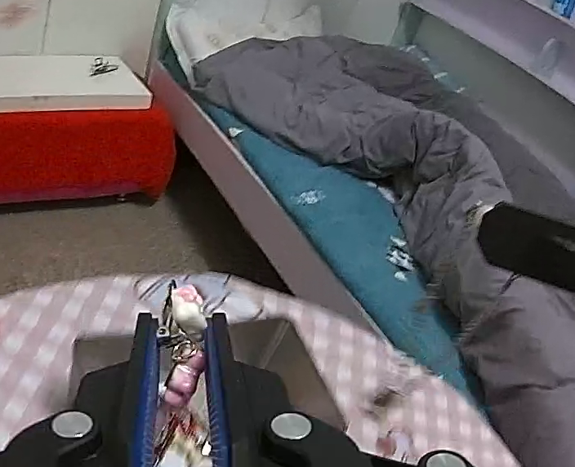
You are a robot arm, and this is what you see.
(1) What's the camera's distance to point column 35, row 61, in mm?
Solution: 1326 mm.
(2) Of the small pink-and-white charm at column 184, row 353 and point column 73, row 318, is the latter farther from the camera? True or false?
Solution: True.
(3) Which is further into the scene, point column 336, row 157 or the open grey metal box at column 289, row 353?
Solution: Point column 336, row 157.
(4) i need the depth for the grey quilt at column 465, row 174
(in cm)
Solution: 107.3 cm.
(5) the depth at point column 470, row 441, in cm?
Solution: 38.6 cm.
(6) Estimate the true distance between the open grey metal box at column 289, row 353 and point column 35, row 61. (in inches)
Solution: 54.5 in.
